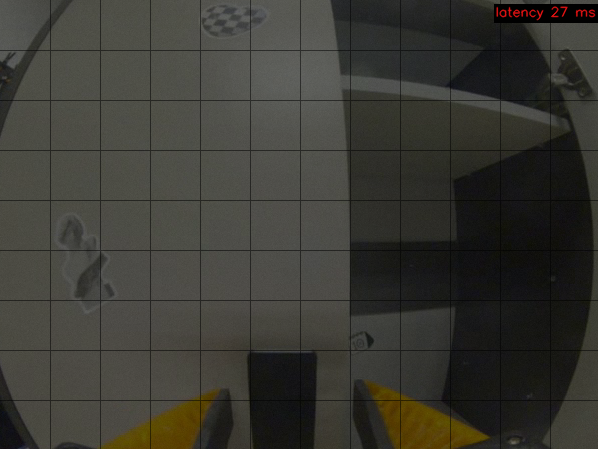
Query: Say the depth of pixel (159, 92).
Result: 0.171 m.
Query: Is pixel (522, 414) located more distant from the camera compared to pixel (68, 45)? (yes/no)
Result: Yes.
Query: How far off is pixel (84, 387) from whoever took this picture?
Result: 0.145 m.
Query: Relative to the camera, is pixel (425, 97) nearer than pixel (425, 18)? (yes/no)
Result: Yes.
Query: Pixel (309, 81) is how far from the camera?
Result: 0.176 m.
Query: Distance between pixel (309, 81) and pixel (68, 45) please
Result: 0.216 m.
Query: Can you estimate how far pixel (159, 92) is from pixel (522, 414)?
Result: 0.538 m.
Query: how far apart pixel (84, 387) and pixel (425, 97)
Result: 0.346 m.
